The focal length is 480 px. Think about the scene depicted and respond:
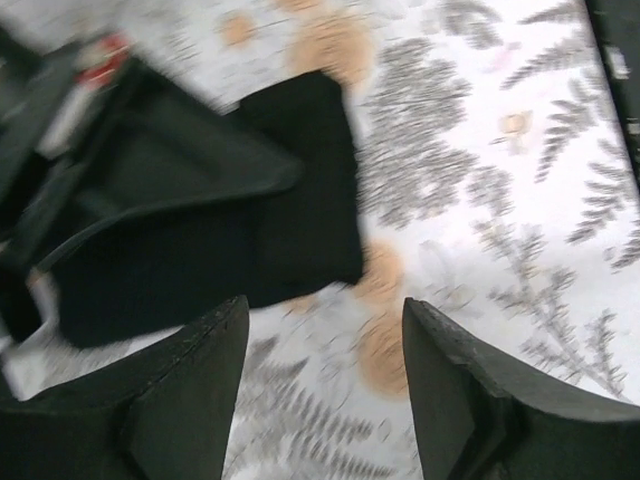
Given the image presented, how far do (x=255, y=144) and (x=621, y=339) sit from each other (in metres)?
0.175

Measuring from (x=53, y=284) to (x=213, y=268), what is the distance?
10.1 cm

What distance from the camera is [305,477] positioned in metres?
0.240

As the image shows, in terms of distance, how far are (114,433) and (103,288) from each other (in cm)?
22.5

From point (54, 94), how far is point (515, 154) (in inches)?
7.29

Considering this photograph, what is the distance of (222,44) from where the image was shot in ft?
0.831

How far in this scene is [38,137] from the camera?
0.591 feet

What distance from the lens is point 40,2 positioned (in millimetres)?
293

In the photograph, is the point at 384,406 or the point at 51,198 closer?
the point at 51,198

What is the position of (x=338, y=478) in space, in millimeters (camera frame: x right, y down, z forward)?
(9, 118, 234)

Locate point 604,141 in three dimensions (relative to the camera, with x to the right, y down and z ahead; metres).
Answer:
(0.118, -0.041, 0.196)

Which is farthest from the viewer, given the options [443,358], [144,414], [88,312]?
[88,312]

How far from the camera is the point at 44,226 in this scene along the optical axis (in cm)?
19.4

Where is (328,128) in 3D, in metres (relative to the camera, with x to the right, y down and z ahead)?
(0.004, -0.053, 0.230)

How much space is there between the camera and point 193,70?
0.849 feet

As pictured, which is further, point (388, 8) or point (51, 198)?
point (388, 8)

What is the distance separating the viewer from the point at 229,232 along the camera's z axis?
246mm

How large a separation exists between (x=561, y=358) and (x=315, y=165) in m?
0.139

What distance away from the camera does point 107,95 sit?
18.4 centimetres

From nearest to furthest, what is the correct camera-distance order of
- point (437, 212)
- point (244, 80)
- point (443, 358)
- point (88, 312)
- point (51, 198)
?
1. point (443, 358)
2. point (51, 198)
3. point (437, 212)
4. point (244, 80)
5. point (88, 312)

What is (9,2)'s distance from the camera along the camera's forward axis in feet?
0.989

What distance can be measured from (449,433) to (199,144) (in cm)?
16.1

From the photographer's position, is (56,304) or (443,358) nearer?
(443,358)
